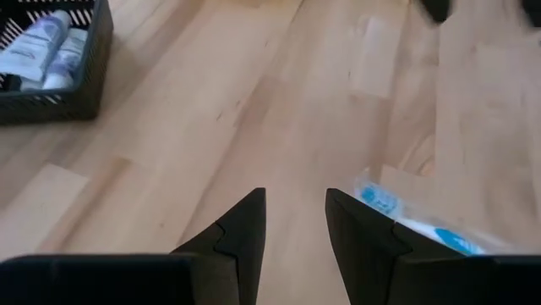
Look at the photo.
Input: The gripper should point straight at the white mini toothpaste tube @ [27, 56]. How far must it move in each in-plane direction?
Output: 22.8 cm to the left, 5.6 cm up
Input: Please report the distance between the lens and the white mini toothpaste tube @ [27, 56].
Output: approx. 24.0 cm
